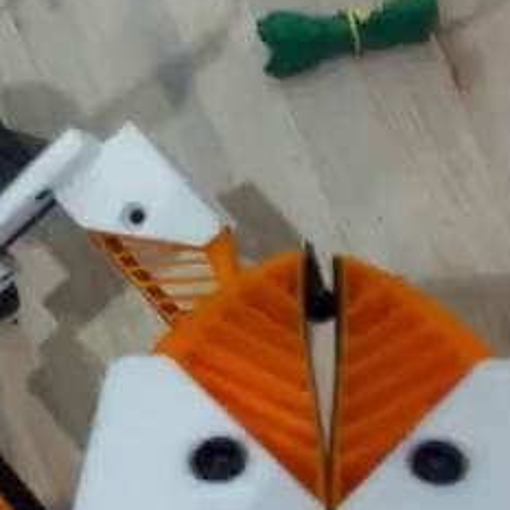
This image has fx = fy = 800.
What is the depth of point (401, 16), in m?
0.43
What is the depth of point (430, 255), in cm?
45.2
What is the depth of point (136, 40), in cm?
48.0
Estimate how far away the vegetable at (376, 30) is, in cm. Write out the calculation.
Real span ~ 9.5 cm
Edge pixels: (265, 47), (436, 22)
Span in pixels = sqrt((436 - 265)**2 + (47 - 22)**2) = 173 px
Depth = focal length * real span / span in pixels = 800 * 9.5 / 173 = 43.9 cm
